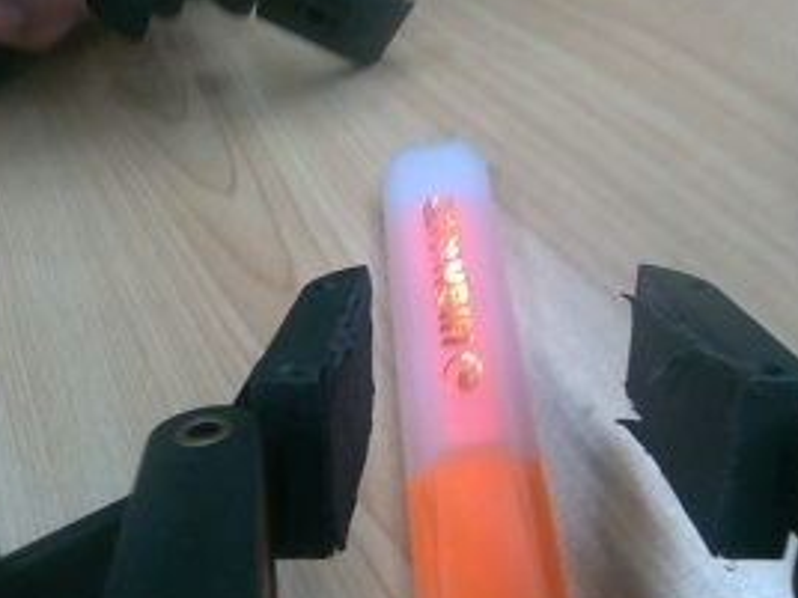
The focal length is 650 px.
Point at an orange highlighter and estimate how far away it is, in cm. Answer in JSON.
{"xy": [489, 590], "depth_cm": 9.8}
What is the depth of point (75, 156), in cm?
19.3
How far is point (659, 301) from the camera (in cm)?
8.8
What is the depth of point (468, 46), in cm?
20.1
